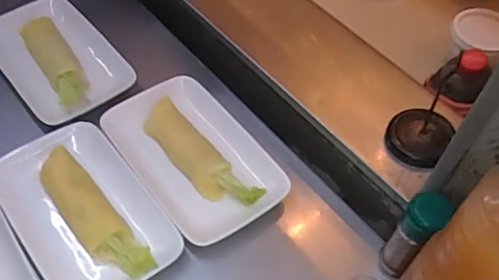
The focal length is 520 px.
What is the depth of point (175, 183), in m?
0.584
